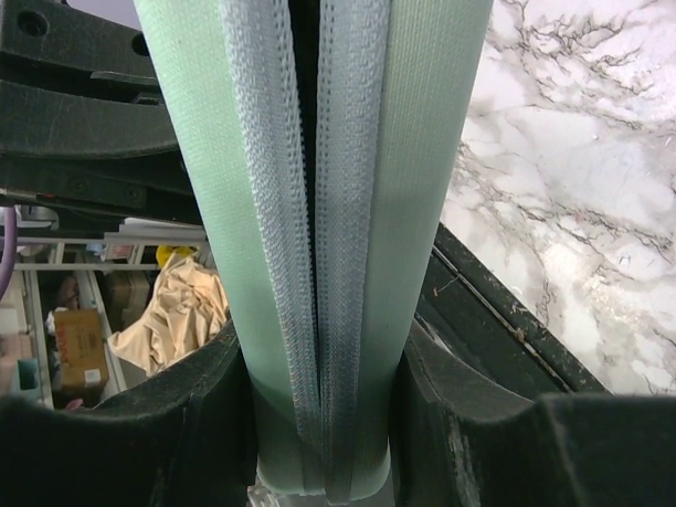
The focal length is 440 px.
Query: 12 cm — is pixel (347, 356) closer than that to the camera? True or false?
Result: True
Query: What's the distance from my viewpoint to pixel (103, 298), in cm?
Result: 243.4 cm
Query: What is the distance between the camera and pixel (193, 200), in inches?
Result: 7.2 in
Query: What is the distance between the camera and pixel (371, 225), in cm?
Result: 6.9 cm
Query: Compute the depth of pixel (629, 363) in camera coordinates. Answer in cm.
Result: 33.6 cm
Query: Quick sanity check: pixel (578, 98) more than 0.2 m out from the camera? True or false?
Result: True
